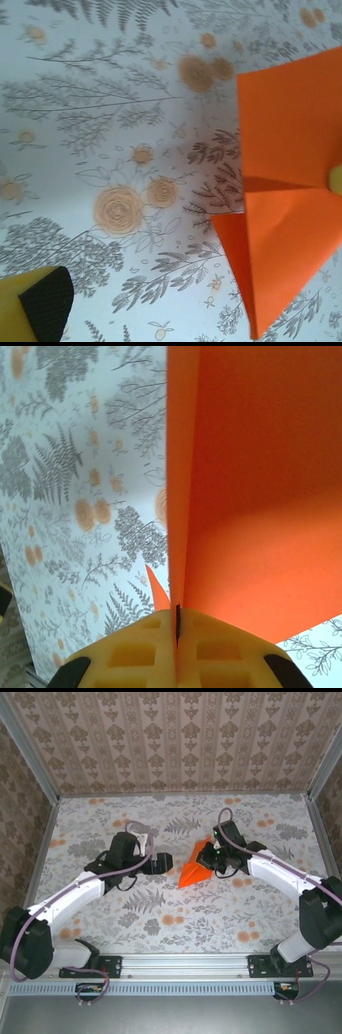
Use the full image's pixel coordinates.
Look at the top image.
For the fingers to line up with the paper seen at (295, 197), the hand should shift 59 mm right.
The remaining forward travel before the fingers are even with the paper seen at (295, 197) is 92 mm.
